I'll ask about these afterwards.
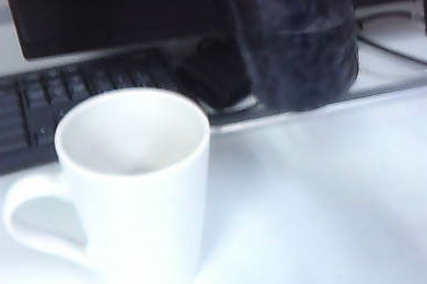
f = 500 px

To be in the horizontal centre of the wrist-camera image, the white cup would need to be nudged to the right.
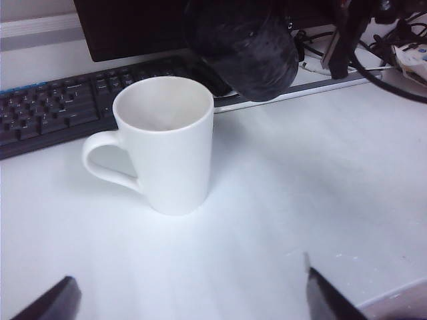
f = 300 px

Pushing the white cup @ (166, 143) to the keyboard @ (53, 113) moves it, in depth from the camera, farther
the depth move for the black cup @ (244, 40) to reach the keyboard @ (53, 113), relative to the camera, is farther
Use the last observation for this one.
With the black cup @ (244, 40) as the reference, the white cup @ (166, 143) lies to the left in the picture.
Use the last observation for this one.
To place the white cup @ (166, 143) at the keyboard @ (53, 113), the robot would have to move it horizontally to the left in the image.
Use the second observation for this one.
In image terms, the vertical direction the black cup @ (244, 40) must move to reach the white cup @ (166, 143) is down.
